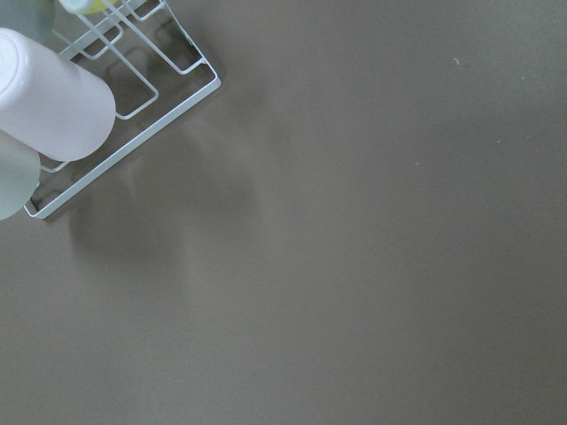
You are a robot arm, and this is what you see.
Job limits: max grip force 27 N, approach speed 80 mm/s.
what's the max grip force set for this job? 27 N
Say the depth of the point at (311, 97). Roughly 15.7in from the viewpoint.
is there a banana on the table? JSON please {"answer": "no"}
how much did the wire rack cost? can't tell from a photo
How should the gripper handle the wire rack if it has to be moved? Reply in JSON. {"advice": "take the items off first, then grip the frame gently and keep it level"}
